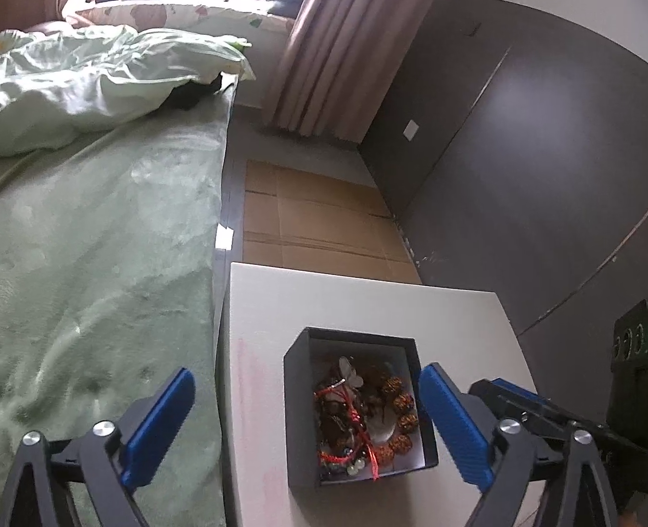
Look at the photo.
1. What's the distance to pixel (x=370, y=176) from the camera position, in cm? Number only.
160.6
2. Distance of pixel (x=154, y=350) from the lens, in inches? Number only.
8.4
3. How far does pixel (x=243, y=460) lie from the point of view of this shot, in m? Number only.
0.182
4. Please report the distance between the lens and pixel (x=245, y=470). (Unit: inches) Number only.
7.0
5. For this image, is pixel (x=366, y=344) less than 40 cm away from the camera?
Yes.
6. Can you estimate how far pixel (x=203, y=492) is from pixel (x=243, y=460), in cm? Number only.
4.2
